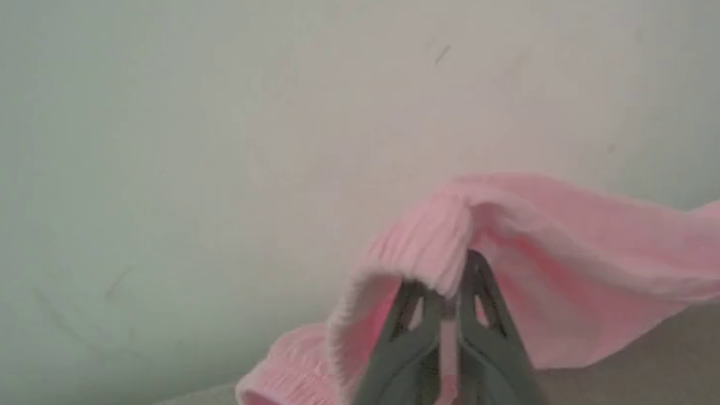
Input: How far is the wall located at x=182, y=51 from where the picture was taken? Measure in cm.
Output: 24.4 cm from the camera.
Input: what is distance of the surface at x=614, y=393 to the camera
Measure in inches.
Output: That's 9.8 in.
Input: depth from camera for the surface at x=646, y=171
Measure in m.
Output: 0.344 m or so.
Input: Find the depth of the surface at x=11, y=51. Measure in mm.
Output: Estimated at 233 mm.
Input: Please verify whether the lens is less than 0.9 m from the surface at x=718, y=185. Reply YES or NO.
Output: YES
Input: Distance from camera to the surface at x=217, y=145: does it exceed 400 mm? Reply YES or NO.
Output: NO
